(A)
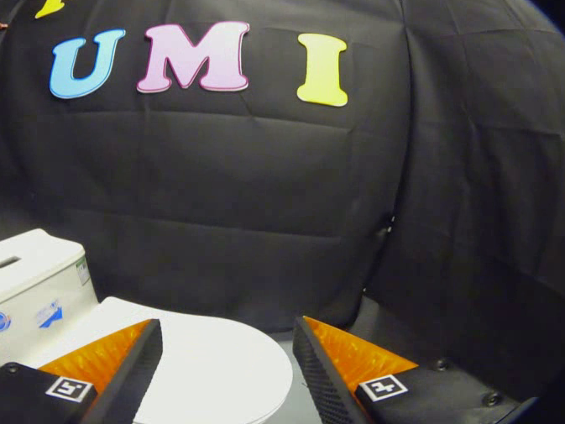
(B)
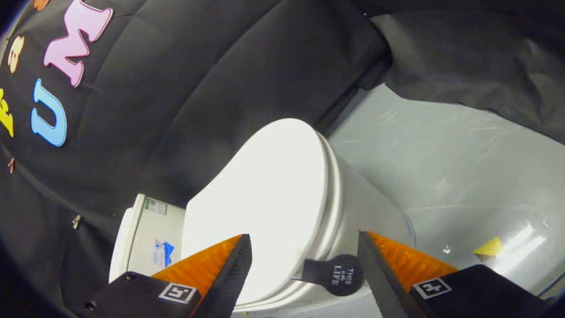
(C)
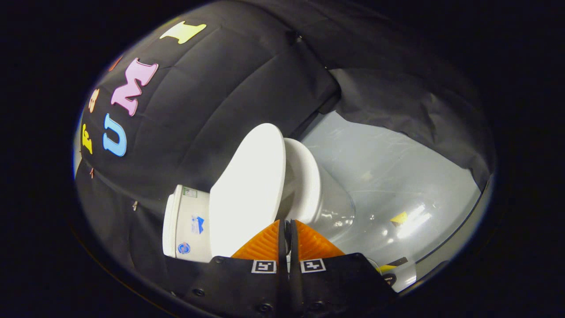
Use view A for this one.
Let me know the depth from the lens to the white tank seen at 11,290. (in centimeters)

27.7

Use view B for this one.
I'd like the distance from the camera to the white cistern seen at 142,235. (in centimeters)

48.4

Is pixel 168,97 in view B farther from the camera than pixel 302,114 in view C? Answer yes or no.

No.

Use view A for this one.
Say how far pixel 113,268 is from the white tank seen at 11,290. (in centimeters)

66.9

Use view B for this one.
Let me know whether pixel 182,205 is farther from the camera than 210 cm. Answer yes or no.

No.

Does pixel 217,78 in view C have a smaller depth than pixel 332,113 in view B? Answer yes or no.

Yes.

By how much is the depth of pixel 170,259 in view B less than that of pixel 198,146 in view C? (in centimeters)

26.6

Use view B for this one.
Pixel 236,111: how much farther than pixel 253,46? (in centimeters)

16.3

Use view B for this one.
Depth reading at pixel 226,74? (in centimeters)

71.7

